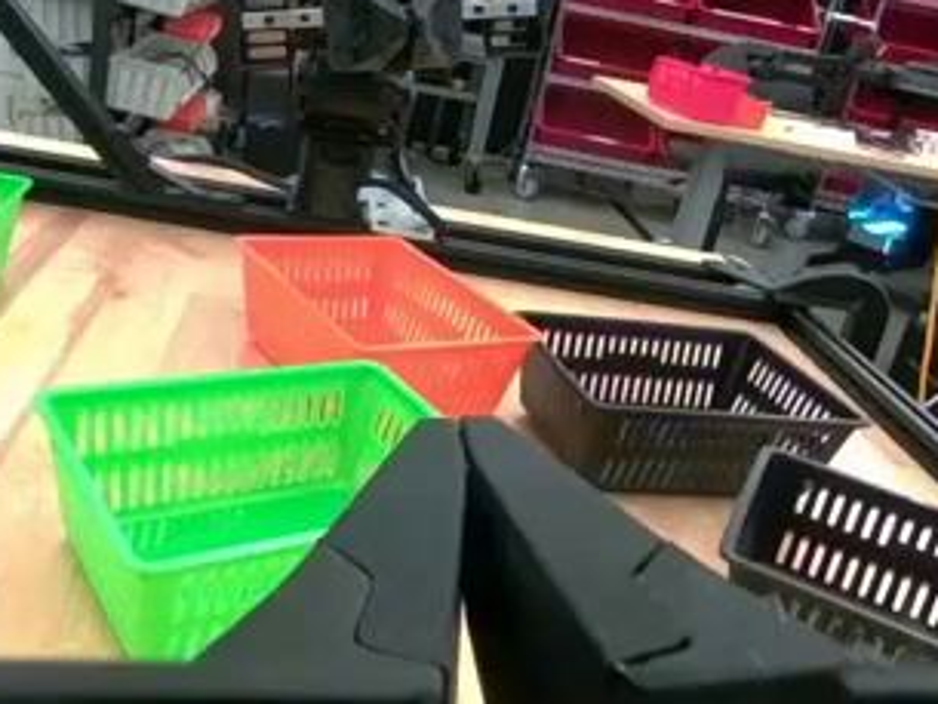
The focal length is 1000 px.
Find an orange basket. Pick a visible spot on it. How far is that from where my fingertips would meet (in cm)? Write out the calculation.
Where the fingertips would meet: at (453, 457), depth: about 10.9 cm
Orange basket: at (385, 281), depth: about 60.9 cm
Ahead = object depth - fingertip depth = 60.9 - 10.9 = 50.0 cm
Right of the fingertips: about 0.7 cm
Down from the fingertips: about -2.3 cm
Total distance = sqrt(ahead^2 + right^2 + down^2) = sqrt(50.0^2 + 0.7^2 + (-2.3)^2) = 50.1 cm
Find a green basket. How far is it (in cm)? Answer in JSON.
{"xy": [213, 465], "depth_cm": 40.2}
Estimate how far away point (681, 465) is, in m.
0.47
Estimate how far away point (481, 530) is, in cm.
8.6
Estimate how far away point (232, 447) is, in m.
0.41
